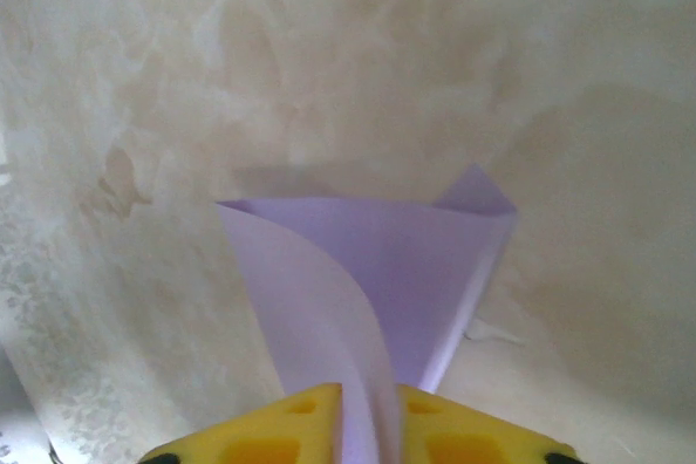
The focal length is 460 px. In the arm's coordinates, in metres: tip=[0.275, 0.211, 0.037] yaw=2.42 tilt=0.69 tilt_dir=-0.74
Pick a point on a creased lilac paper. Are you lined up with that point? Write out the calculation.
Creased lilac paper: at (364, 288)
Going straight down, the gripper lands at: (429, 345)
Error right in the picture ≈ -0.019 m
Error up in the picture ≈ 0.008 m
Picture right, in the arm's axes = (cos(yaw), sin(yaw)) = (cos(2.42), sin(2.42)) = (-0.751, 0.661)
Picture up, in the arm's axes = (-sin(yaw), cos(yaw)) = (-0.661, -0.751)
Move = error right × picture right + error up × picture up = -0.019 × (-0.751, 0.661) + 0.008 × (-0.661, -0.751) = (0.009, -0.019) m
Target = tip + move = (0.275, 0.211) + (0.009, -0.019) = (0.284, 0.192) m
Distance to move = √(0.009² + (-0.019)²) = 0.021 m
Lined up (within 0.02 m)? 0.021 ≥ 0.02, so no
